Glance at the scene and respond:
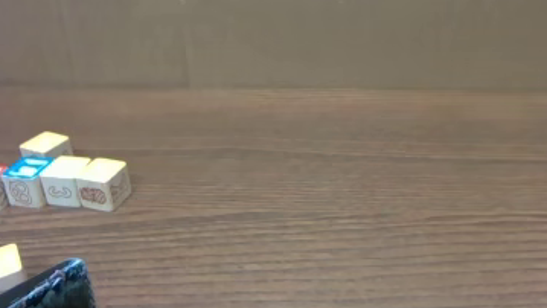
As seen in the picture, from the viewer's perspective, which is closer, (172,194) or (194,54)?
(172,194)

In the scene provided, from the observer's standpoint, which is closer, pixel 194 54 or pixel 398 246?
pixel 398 246

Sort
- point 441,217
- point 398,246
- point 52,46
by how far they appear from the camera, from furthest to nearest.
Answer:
point 52,46 > point 441,217 > point 398,246

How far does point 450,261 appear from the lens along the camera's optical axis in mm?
361

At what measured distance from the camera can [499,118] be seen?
0.548m

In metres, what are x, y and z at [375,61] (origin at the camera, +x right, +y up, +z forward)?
(0.129, 0.116, 0.606)

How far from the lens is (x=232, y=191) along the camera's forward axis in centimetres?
44.8

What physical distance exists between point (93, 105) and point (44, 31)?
4.68 inches

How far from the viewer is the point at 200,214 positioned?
42.3 cm

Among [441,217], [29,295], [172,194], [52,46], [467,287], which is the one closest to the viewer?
[29,295]

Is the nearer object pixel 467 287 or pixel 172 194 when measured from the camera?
pixel 467 287

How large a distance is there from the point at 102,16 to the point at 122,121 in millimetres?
142

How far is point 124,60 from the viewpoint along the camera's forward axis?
640 millimetres

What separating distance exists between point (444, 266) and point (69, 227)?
29.1cm

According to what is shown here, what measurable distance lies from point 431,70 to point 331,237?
0.315 meters

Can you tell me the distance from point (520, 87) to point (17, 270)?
57.2 centimetres

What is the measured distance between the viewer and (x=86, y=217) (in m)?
0.427

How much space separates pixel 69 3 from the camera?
2.003ft

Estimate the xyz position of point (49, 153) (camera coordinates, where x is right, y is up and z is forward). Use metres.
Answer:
(-0.197, 0.002, 0.463)

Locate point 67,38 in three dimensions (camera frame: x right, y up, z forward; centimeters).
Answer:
(-25.4, 14.5, 63.4)

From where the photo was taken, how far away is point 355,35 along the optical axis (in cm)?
59.2

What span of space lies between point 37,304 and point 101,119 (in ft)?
1.715

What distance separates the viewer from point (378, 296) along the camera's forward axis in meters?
0.338
